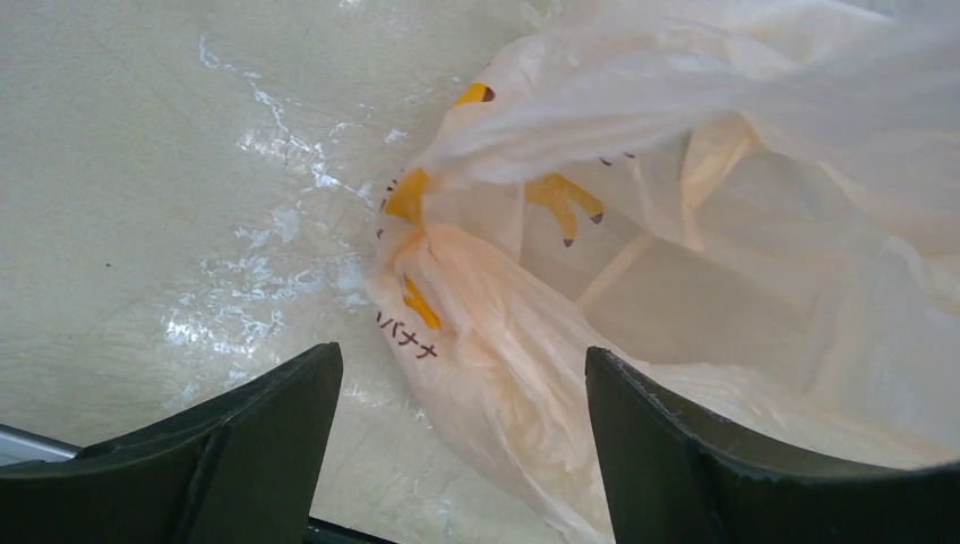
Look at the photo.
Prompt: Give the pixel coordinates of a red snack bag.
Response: Can't see any red snack bag.

